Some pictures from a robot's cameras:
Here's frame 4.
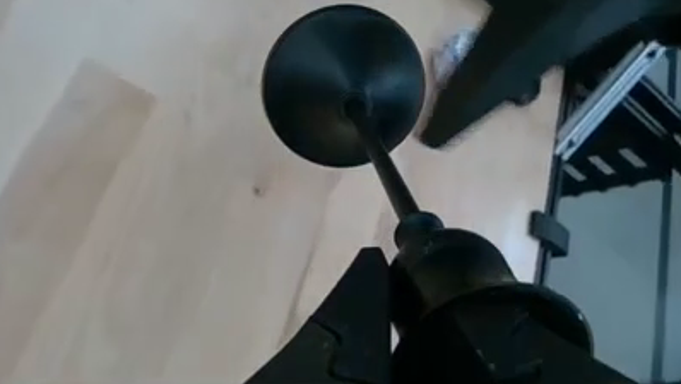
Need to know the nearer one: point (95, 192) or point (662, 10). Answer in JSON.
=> {"answer": "point (662, 10)"}
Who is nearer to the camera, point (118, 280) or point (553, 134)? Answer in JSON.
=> {"answer": "point (118, 280)"}
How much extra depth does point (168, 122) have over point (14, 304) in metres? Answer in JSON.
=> {"answer_m": 0.064}
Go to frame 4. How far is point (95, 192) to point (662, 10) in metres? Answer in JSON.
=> {"answer_m": 0.296}
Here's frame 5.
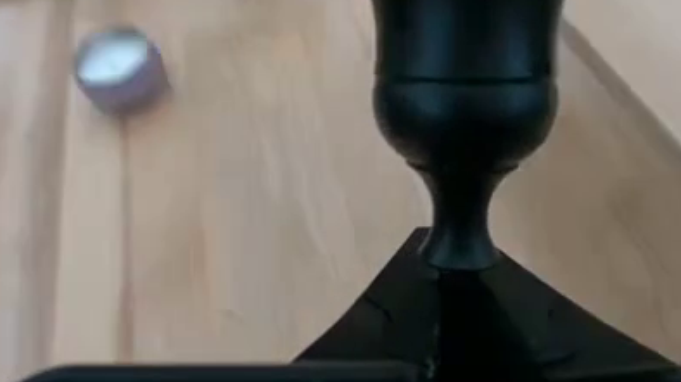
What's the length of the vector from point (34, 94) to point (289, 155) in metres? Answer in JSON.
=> {"answer_m": 0.223}
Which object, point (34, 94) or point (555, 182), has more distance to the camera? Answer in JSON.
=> {"answer": "point (34, 94)"}
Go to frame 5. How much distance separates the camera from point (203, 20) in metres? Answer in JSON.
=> {"answer_m": 0.479}
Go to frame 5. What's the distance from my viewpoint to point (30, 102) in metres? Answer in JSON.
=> {"answer_m": 0.451}
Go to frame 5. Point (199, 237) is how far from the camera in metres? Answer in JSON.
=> {"answer_m": 0.367}
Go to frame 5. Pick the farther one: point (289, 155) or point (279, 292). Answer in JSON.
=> {"answer": "point (289, 155)"}
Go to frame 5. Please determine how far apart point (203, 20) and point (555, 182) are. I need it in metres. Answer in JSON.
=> {"answer_m": 0.319}
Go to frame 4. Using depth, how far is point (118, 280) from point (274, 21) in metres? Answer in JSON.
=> {"answer_m": 0.217}
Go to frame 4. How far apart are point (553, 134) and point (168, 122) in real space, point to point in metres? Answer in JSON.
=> {"answer_m": 0.409}
